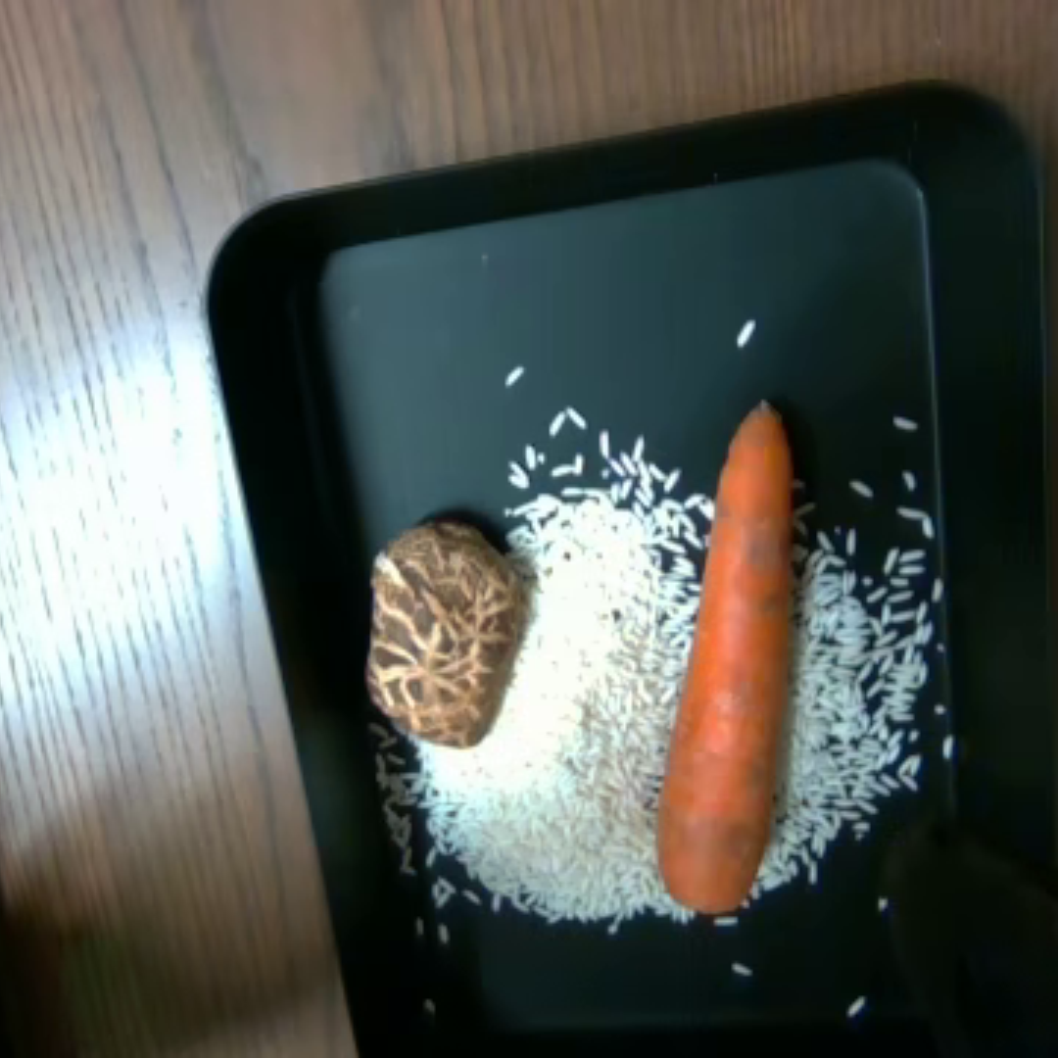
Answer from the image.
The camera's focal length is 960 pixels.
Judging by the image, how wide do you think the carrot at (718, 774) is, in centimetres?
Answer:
Approximately 2.5 centimetres
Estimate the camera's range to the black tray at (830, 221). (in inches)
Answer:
Approximately 9.4 inches
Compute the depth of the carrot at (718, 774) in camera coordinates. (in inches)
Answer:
Approximately 9.9 inches
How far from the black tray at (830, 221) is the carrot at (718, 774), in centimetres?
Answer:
Approximately 14.5 centimetres
